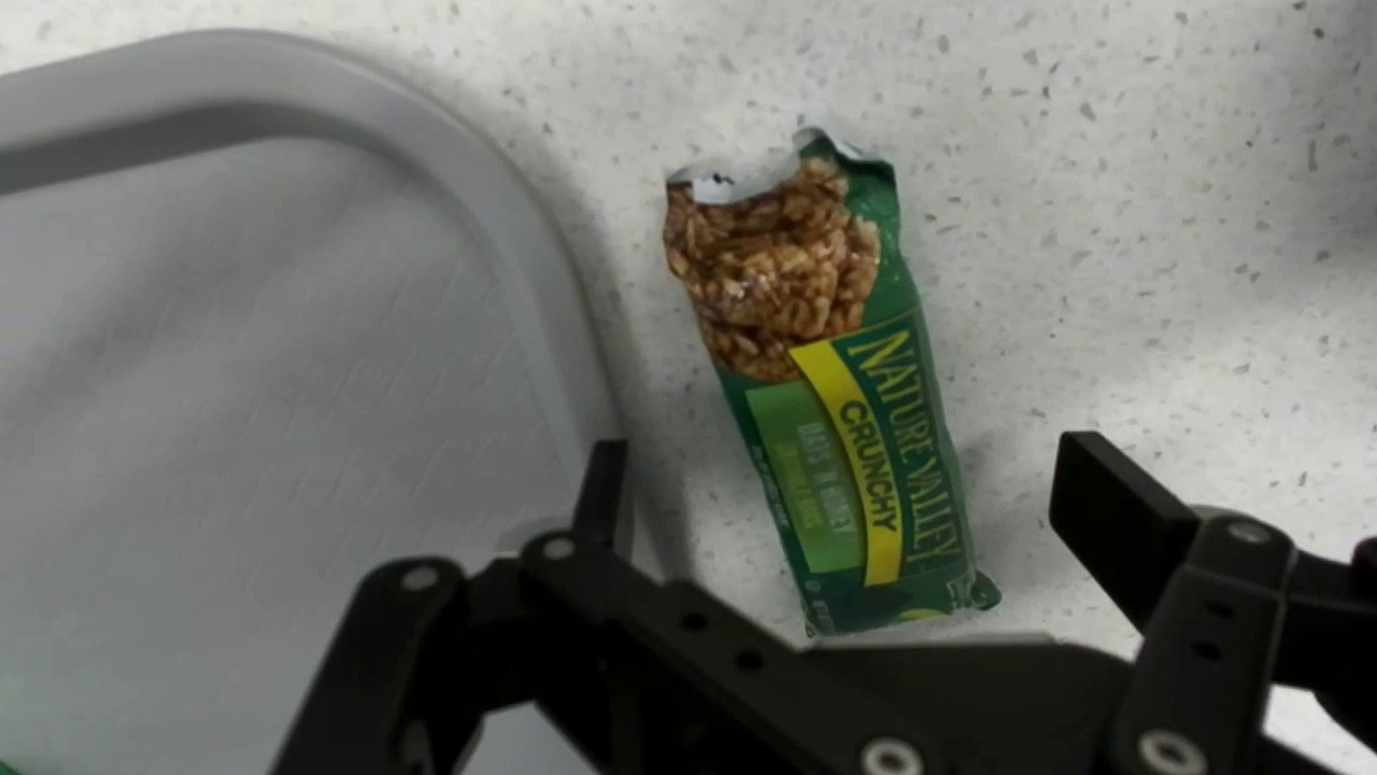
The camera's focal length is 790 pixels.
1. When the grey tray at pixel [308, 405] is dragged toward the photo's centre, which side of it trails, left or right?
left
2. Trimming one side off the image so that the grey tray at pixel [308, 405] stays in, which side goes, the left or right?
right
